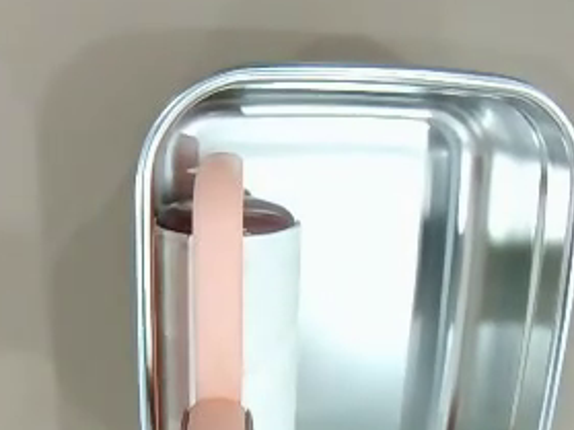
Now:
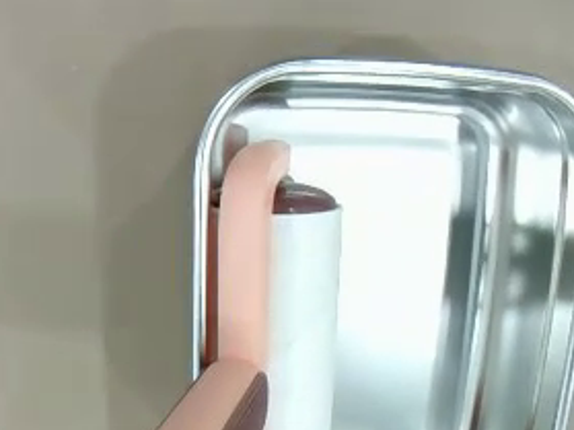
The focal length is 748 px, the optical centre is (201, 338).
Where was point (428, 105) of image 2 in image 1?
[396, 110]
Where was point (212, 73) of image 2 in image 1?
[157, 82]
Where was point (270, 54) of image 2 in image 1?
[220, 60]
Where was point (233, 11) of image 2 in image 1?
[182, 11]
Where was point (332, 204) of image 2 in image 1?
[289, 221]
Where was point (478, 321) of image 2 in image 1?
[451, 337]
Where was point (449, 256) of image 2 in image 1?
[419, 268]
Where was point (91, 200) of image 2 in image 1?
[33, 219]
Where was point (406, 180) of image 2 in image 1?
[372, 189]
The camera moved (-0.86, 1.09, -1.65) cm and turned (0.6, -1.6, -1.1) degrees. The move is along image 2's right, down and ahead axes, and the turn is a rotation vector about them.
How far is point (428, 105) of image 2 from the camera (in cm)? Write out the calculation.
In image 1: (396, 110)
Lens distortion: too large to triangulate
Estimated depth ≈ 24.5 cm
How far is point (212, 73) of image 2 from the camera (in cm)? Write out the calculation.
In image 1: (157, 82)
Lens distortion: too large to triangulate
Estimated depth ≈ 23.9 cm
